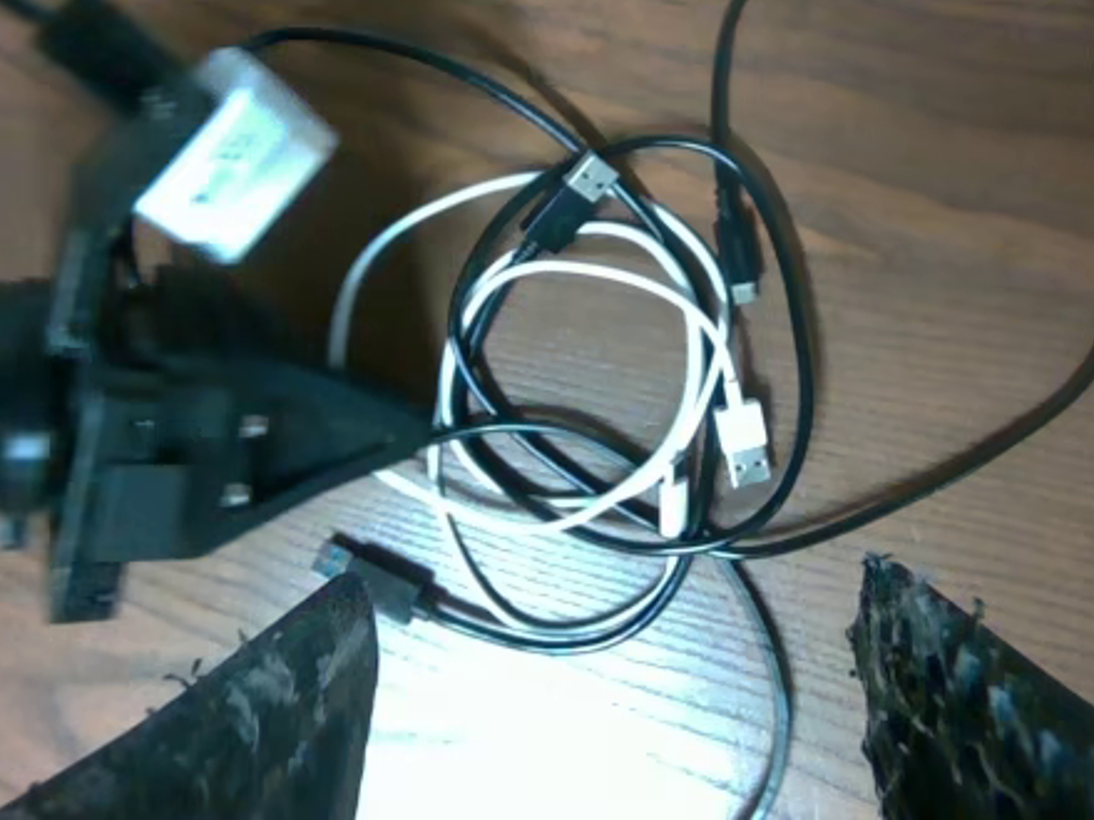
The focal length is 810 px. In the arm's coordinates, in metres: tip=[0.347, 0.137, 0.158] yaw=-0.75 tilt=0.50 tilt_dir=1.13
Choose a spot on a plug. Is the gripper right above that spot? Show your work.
Plug: at (742, 423)
Going straight down, the gripper lands at: (687, 505)
Error right in the image ≈ 0.018 m
Error up in the image ≈ 0.026 m
Image right, in the arm's axes = (cos(yaw), sin(yaw)) = (cos(-0.75), sin(-0.75)) = (0.732, -0.682)
Image up, in the arm's axes = (-sin(yaw), cos(yaw)) = (0.682, 0.732)
Move = error right × image right + error up × image up = 0.018 × (0.732, -0.682) + 0.026 × (0.682, 0.732) = (0.031, 0.007) m
New position = tip + move = (0.347, 0.137) + (0.031, 0.007) = (0.378, 0.144) m
Distance to move = √(0.031² + 0.007²) = 0.032 m
Lined up (within 0.02 m)? 0.032 ≥ 0.02, so no
